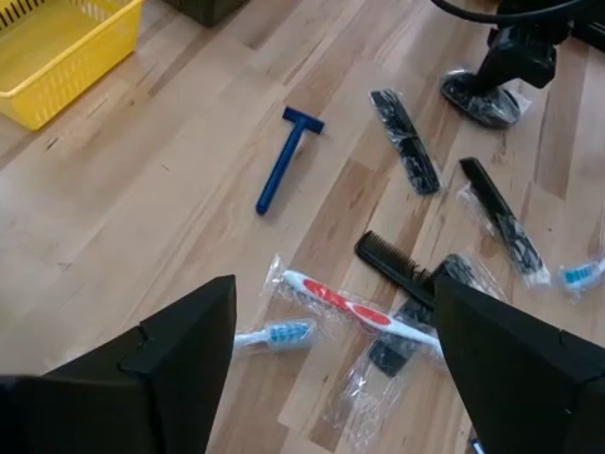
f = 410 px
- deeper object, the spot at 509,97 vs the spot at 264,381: The spot at 509,97
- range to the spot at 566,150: 46.8 cm
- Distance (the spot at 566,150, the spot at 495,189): 13.7 cm
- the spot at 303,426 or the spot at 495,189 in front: The spot at 303,426
